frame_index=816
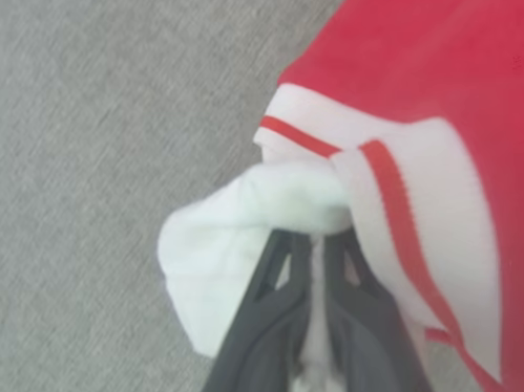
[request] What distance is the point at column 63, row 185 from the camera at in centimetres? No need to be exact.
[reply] 24
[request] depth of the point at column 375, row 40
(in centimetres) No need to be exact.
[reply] 16
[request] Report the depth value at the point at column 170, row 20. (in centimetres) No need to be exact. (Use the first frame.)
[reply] 22
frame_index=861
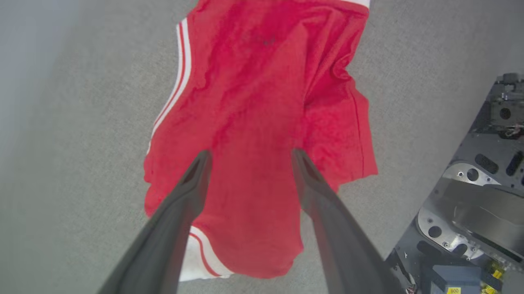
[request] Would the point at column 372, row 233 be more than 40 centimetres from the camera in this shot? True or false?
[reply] false
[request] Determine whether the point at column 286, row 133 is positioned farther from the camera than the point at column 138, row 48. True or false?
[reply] false
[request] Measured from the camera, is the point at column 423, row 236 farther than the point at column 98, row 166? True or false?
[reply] true
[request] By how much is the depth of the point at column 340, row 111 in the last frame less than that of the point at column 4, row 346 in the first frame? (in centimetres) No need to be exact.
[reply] 6
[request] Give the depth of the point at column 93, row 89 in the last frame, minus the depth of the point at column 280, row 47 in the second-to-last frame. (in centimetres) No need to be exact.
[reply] 4
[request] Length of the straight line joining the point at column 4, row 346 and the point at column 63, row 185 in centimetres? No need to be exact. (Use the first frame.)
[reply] 8
